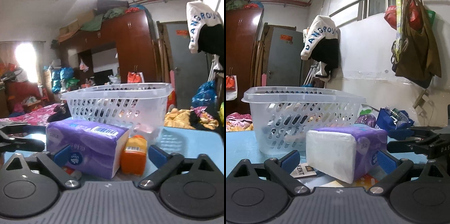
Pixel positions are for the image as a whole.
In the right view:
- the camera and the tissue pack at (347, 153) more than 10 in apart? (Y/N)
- N.
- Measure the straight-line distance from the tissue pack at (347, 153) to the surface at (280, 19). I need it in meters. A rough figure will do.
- 3.26 m.
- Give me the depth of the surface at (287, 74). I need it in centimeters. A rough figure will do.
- 248 cm.
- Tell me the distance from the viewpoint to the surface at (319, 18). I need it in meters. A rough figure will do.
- 1.15 m.
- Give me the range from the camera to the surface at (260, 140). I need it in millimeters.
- 215 mm.
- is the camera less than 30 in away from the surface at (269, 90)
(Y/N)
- Y.
